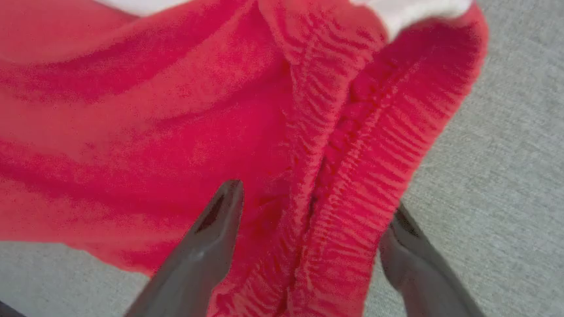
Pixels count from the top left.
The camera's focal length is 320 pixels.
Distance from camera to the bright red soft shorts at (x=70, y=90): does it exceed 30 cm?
No.
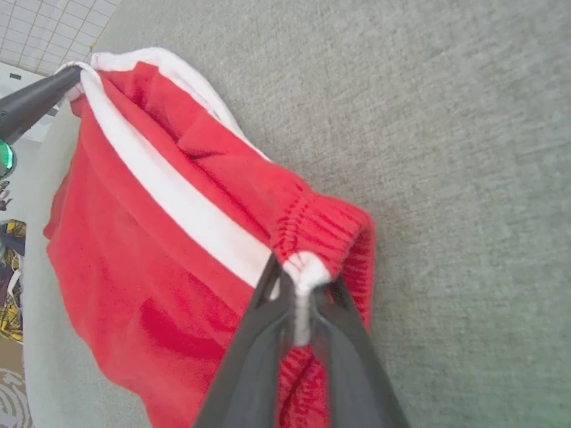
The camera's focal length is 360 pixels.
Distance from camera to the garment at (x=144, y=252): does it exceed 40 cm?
No.
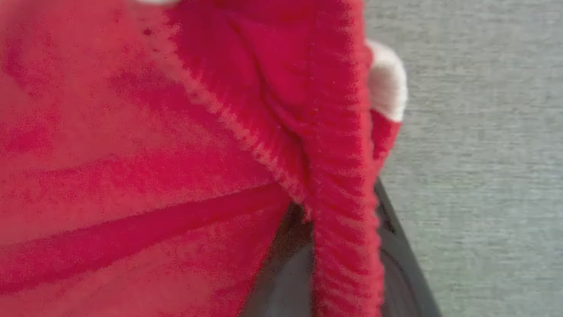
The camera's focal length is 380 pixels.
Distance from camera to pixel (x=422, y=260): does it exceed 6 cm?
Yes.
